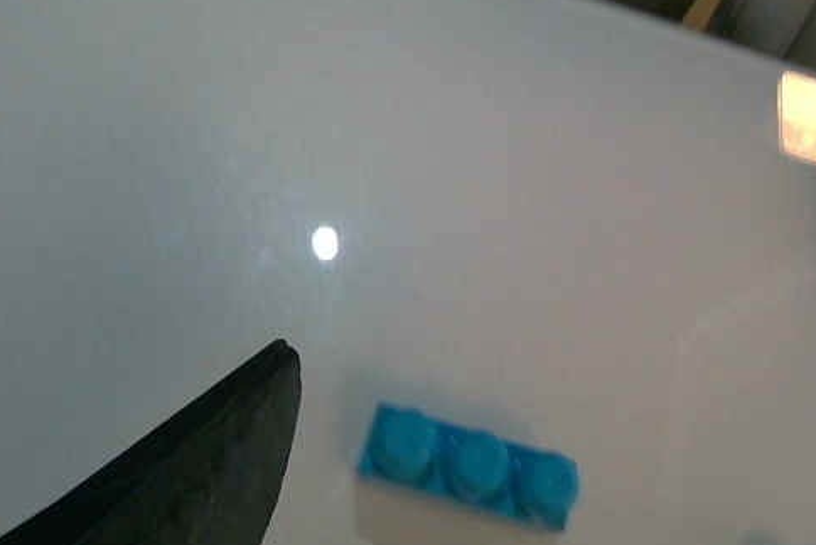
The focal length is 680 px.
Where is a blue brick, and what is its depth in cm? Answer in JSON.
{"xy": [424, 454], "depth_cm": 32.4}
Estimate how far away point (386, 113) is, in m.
0.514
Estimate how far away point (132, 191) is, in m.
0.422
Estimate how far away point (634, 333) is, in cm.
47.6
